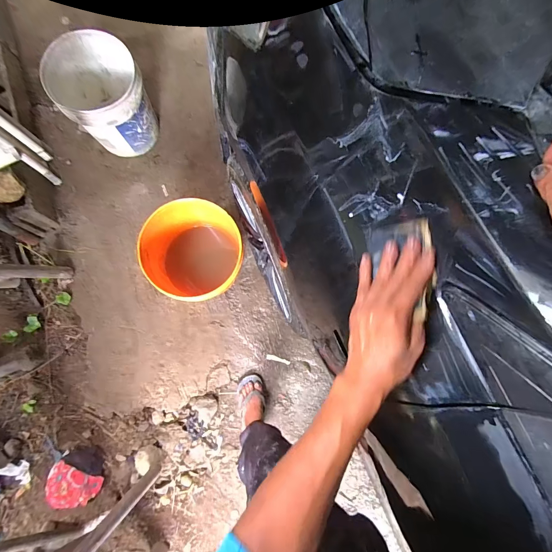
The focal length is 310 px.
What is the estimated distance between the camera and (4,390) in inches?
46.15

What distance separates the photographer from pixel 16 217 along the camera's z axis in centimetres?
112.5

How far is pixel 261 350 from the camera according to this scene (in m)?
1.215

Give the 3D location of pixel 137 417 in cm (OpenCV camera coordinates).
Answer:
(-52.4, 53.5, 118.6)

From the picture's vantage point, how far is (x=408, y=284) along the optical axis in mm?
327

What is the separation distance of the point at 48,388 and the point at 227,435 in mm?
686

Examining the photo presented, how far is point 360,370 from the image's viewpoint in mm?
340

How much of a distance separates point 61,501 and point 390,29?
1590mm

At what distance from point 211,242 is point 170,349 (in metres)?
0.443

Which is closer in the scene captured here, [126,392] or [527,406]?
[527,406]

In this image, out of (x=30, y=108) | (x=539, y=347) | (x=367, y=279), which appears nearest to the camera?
(x=539, y=347)

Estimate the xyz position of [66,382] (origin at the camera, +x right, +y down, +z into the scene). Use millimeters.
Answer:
(-769, 391, 1147)

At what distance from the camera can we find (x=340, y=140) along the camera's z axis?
40.5cm

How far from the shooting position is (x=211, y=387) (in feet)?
3.975

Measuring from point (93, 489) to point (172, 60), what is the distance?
5.805 feet

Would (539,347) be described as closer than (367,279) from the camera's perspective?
Yes

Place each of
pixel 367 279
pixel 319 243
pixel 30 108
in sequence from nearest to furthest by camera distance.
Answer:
pixel 367 279
pixel 319 243
pixel 30 108

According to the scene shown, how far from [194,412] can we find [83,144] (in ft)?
3.909

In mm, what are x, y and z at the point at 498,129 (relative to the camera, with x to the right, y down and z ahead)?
(208, -137, 293)

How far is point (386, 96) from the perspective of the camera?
354mm

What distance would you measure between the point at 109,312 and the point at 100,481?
1.976ft

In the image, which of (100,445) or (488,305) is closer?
(488,305)

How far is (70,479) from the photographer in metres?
1.099
